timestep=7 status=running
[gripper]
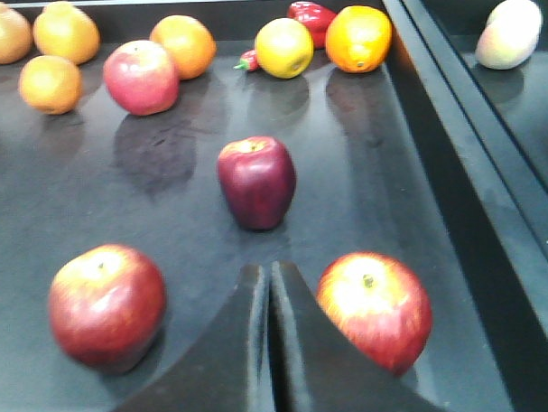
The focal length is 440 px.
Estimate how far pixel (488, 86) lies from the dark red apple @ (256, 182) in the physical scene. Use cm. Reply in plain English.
Somewhere around 42.3 cm.
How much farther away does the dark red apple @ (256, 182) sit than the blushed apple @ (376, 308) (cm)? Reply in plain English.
The dark red apple @ (256, 182) is farther by 11.1 cm.
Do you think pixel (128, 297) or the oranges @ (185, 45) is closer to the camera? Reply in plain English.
Looks like pixel (128, 297).
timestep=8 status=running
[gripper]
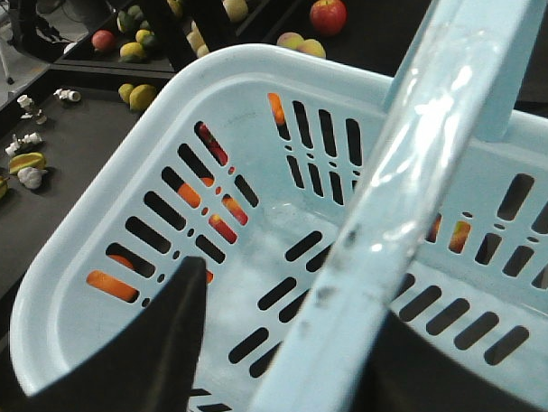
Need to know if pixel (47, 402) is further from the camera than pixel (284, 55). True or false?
False.
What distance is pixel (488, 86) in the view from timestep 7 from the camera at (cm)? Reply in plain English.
I'd estimate 62.9 cm.
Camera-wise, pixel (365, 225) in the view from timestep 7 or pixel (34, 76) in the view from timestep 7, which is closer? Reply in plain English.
The nearer one is pixel (365, 225) in the view from timestep 7.
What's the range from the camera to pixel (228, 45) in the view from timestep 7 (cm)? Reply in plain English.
It's about 79.8 cm away.
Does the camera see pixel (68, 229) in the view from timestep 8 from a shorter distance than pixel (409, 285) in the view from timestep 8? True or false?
True.
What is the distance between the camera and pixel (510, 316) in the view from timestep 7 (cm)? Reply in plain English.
It's roughly 31.1 cm from the lens.
